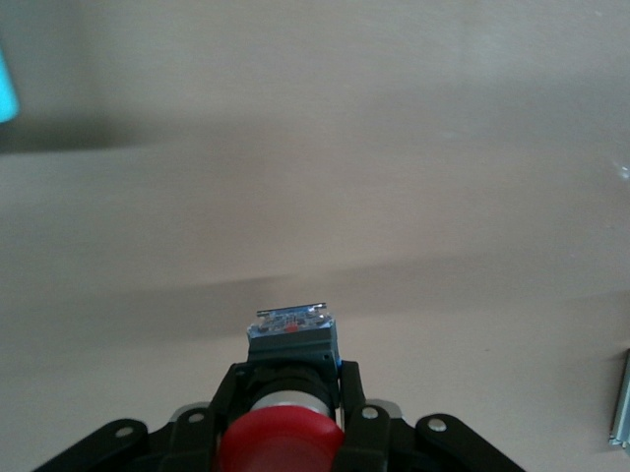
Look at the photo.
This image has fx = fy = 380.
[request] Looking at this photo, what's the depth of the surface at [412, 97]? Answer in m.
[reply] 0.191
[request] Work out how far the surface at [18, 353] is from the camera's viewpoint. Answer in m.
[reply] 0.231
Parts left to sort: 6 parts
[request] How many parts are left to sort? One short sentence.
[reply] There are 6 parts left to sort.
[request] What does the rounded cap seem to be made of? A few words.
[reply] Smooth plastic
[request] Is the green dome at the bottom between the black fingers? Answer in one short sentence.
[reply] The dome between the black fingers is red, not green.
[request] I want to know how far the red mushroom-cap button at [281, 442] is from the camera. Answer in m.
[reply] 0.107
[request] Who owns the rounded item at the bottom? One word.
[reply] Unknown
